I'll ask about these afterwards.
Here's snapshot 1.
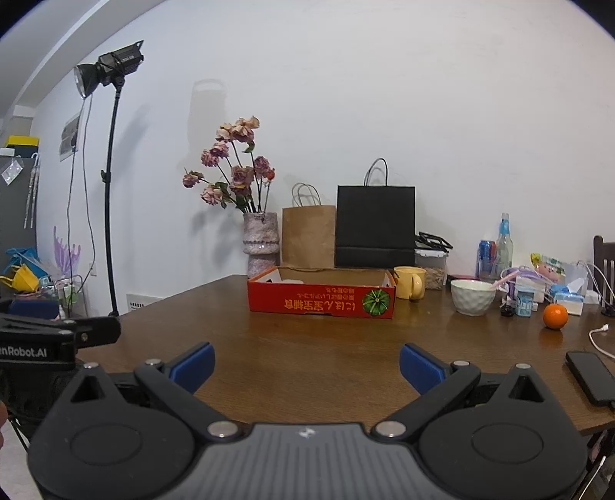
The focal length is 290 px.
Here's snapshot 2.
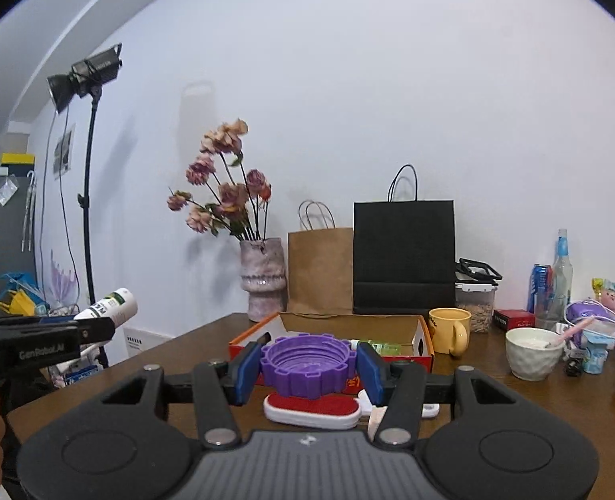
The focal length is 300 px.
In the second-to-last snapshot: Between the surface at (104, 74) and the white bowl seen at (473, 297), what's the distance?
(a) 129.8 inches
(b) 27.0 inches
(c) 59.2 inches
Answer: (c) 59.2 inches
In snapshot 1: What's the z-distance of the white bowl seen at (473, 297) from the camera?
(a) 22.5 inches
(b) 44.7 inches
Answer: (a) 22.5 inches
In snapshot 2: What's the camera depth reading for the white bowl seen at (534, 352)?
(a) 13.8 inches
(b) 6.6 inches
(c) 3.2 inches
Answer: (a) 13.8 inches
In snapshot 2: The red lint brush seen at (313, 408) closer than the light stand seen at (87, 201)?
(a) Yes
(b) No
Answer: (a) Yes
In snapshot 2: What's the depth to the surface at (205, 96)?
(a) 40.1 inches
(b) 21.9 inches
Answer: (a) 40.1 inches
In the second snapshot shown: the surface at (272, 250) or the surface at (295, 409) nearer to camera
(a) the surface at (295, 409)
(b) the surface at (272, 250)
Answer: (a) the surface at (295, 409)
